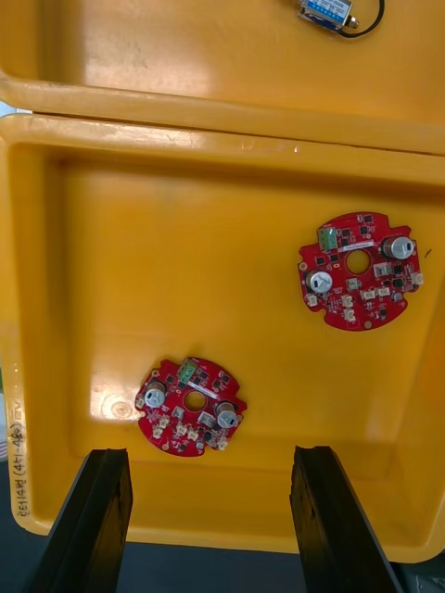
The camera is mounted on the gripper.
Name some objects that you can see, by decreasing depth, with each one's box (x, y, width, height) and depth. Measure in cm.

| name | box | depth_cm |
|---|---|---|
| red circuit board | [135, 357, 112, 100] | 31.6 |
| yellow plastic tray | [0, 115, 445, 446] | 28.1 |
| red circuit board | [299, 212, 124, 119] | 27.8 |
| yellow plastic tray | [0, 0, 445, 154] | 24.5 |

